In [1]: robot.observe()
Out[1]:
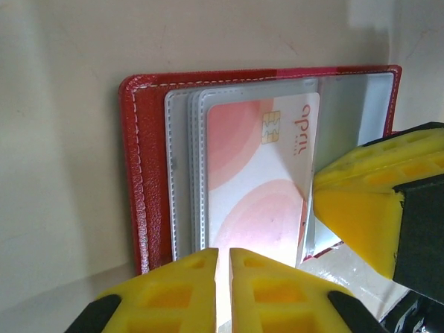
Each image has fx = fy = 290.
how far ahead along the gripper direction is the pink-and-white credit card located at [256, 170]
0.9 inches
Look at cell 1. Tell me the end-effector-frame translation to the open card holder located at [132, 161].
1.0 inches to the left, then 1.4 inches up, then 0.1 inches forward
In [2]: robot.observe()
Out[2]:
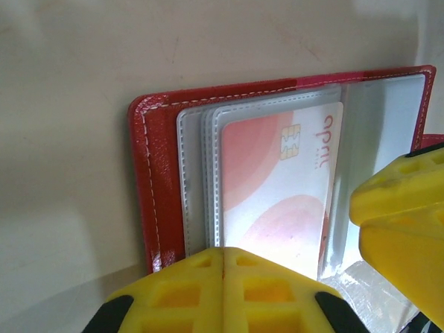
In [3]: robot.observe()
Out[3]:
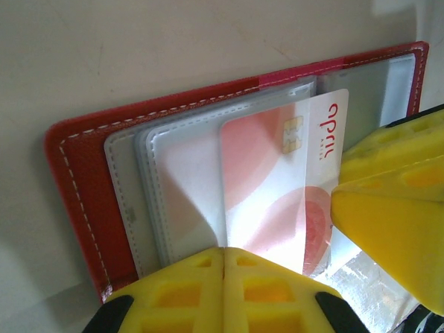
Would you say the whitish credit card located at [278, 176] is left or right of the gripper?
right
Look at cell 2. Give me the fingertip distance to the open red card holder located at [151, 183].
1.5 inches
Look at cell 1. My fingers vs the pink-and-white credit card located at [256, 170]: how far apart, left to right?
0.5 inches to the right
